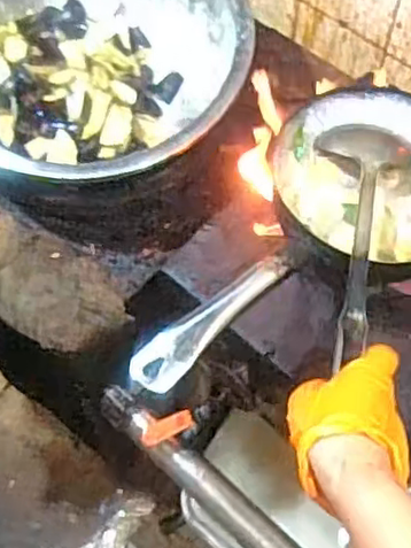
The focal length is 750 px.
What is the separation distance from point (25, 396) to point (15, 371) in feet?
0.191

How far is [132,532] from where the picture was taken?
150.0cm

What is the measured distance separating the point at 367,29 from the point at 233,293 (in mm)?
562

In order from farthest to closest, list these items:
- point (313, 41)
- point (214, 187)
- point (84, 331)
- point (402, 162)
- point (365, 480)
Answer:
point (313, 41)
point (214, 187)
point (84, 331)
point (402, 162)
point (365, 480)

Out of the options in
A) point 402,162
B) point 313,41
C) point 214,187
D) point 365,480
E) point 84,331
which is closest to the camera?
point 365,480

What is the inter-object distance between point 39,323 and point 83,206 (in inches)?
6.47

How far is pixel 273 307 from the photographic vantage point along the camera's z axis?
763mm

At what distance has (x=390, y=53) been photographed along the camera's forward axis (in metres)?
1.028

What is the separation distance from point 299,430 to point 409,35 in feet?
2.182

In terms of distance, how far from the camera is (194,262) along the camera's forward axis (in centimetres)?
79.3

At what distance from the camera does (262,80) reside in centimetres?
76.2

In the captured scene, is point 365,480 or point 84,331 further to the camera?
point 84,331

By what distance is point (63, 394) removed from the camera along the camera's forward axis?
161.0 cm

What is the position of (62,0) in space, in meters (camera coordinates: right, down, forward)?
(-0.203, -0.388, 1.050)

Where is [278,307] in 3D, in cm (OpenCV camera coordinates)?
(7.4, 3.3, 76.3)

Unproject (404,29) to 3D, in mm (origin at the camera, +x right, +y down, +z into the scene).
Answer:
(264, -324, 982)

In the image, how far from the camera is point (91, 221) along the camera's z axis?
948 millimetres

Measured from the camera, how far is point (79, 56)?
39.32 inches

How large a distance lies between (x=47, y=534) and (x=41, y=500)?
0.069 metres

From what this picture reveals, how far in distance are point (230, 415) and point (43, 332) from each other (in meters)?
0.420

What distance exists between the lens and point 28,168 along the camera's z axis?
82.8 cm

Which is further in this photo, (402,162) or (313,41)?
(313,41)

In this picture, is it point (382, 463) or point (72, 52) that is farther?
point (72, 52)
